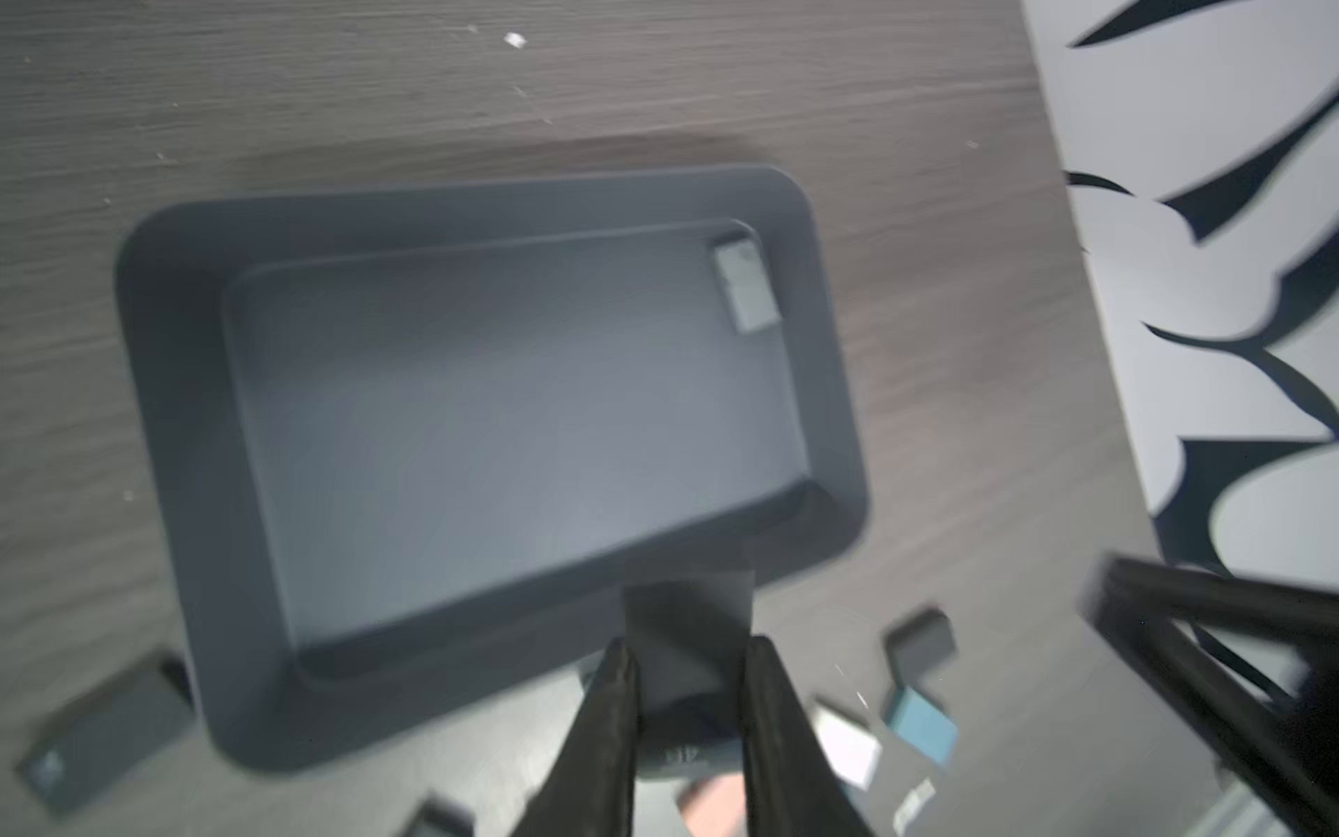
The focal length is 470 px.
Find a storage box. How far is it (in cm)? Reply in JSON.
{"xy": [174, 436], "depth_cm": 16.2}
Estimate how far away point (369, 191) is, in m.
0.178
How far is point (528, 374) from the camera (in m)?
0.227
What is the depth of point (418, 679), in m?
0.191
